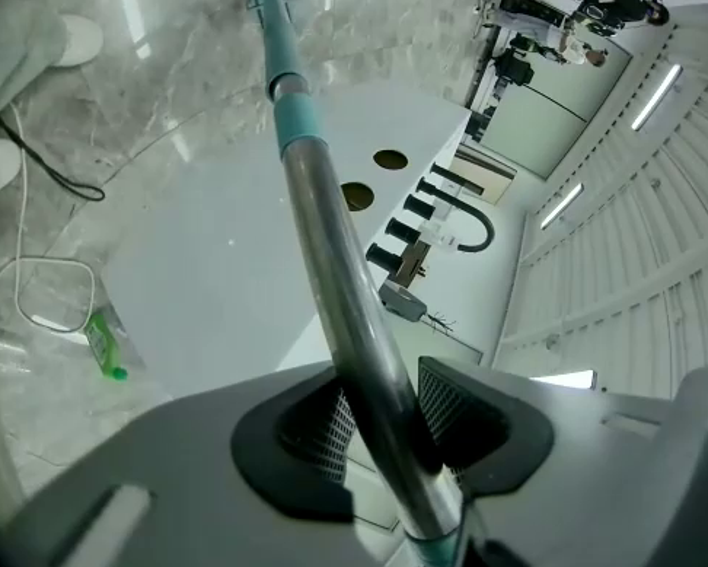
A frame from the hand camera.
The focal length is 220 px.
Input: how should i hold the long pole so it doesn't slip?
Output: close the jaws firmly around the smooth shaft and keep it lined up so it doesn't twist or slide.
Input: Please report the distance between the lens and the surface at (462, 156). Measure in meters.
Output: 4.18m.
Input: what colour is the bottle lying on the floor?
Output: the bottle on the floor is green.
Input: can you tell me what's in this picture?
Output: a gripper with dark textured pads is holding a long pole in front of a white table with two round holes, in a bright room with a shiny marble-look floor and people in the background.
